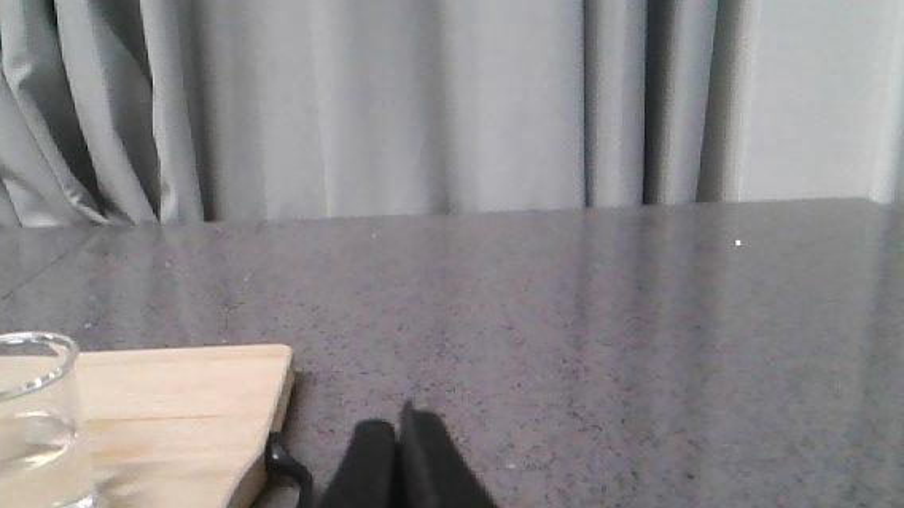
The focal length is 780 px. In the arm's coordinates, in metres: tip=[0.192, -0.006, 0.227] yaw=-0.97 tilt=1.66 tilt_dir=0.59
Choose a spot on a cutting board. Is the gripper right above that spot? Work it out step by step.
Cutting board: pixel (180, 421)
Going straight down, the gripper lands: below the picture
Gap right in the picture ≈ -0.097 m
Gap up in the picture ≈ 0.193 m
Picture right, in the arm's axes = (cos(yaw), sin(yaw)) = (cos(-0.97), sin(-0.97)) = (0.565, -0.825)
Picture up, in the arm's axes = (-sin(yaw), cos(yaw)) = (0.825, 0.565)
Move = gap right × picture right + gap up × picture up = -0.097 × (0.565, -0.825) + 0.193 × (0.825, 0.565) = (0.104, 0.189) m
Target = tip + move = (0.192, -0.006) + (0.104, 0.189) = (0.296, 0.183) m
Length of the move = √(0.104² + 0.189²) = 0.216 m
Lined up (within 0.02 m)? 0.216 ≥ 0.02, so no
